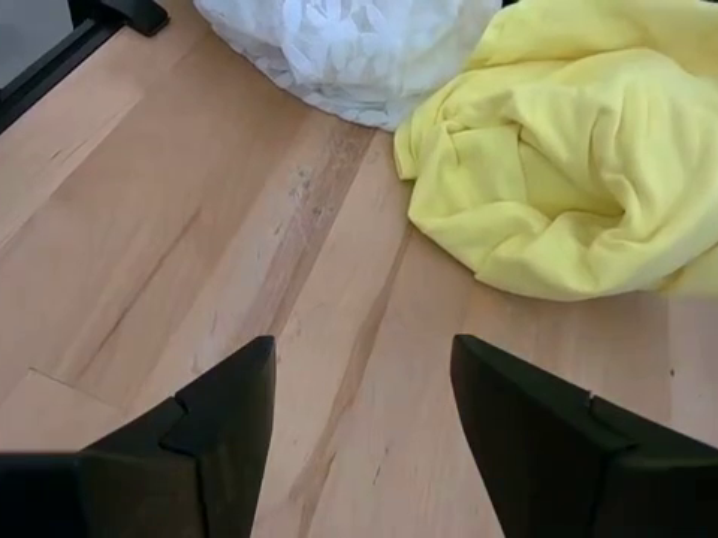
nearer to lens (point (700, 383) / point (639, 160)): point (639, 160)
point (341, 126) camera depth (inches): 13.2
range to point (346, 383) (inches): 9.7
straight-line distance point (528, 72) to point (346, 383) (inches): 8.6
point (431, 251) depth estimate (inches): 12.1
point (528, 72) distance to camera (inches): 12.1
